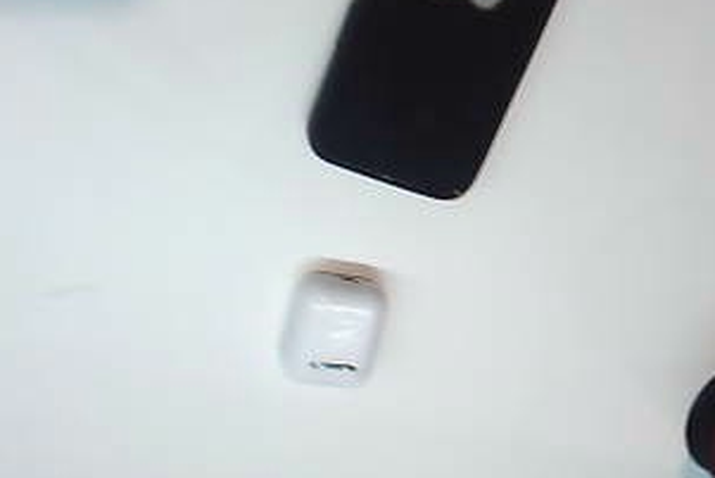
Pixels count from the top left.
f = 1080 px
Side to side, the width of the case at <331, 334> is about 1.7 inches.
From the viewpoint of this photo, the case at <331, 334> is 19.8 inches away.
